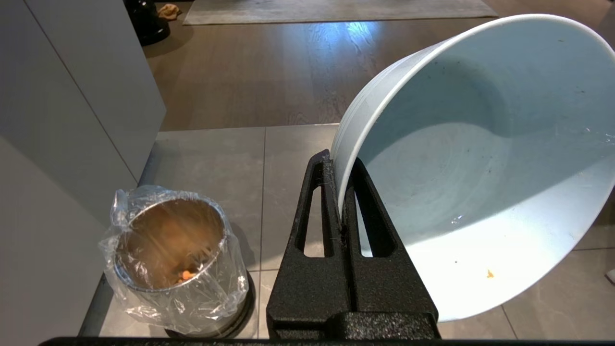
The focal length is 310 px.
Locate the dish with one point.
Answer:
[481, 158]

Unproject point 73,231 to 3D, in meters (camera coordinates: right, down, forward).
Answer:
(-0.483, 0.108, 0.636)

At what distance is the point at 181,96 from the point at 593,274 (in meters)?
1.573

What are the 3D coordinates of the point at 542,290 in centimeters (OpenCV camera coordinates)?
(61.5, 29.3, 80.9)

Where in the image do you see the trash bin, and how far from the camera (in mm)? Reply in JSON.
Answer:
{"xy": [176, 260], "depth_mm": 718}

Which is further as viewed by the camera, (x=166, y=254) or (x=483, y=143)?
(x=166, y=254)

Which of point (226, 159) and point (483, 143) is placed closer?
point (483, 143)

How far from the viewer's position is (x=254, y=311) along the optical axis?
77.9 cm

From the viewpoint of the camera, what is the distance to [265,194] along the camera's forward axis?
39.79 inches

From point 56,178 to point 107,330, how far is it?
1.220 ft

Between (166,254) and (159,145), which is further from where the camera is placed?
(159,145)

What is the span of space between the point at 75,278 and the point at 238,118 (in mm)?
803

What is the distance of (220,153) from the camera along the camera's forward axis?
1.134 metres

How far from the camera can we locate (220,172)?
3.525 feet

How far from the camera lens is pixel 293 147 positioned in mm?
1155

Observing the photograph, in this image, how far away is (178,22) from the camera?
6.244 feet

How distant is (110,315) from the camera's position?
740mm

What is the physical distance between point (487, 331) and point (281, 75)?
1273 mm

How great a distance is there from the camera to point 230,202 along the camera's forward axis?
0.991 metres
